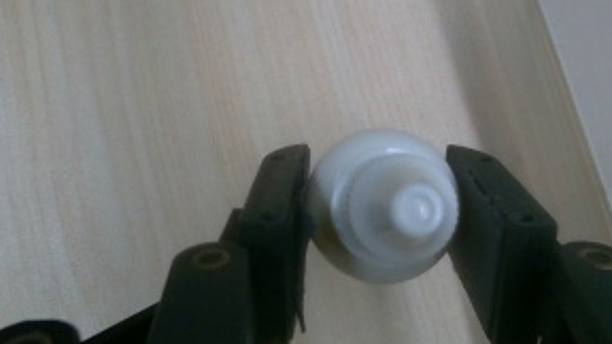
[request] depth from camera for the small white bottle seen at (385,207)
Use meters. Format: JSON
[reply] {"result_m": 0.077}
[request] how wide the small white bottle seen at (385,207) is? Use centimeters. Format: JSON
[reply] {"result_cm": 2.7}
